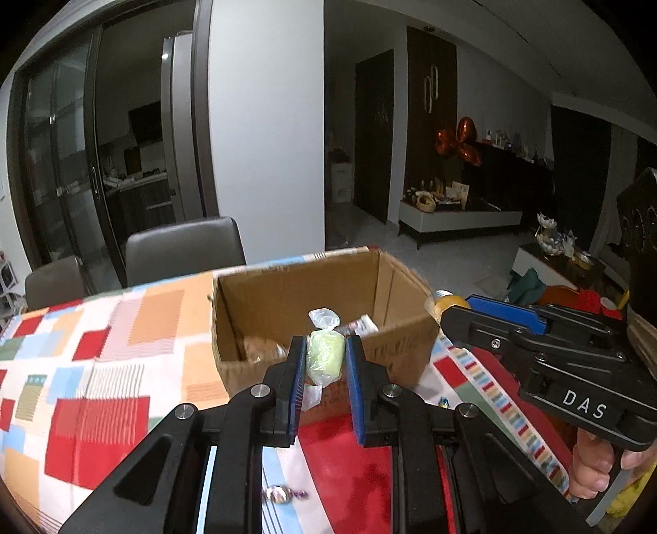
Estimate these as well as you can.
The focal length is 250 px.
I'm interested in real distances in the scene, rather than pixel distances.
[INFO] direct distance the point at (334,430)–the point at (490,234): 336 centimeters
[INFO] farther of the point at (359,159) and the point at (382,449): the point at (359,159)
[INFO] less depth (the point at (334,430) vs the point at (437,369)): the point at (334,430)
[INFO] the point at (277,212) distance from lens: 136 centimeters
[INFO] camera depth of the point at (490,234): 275 centimeters
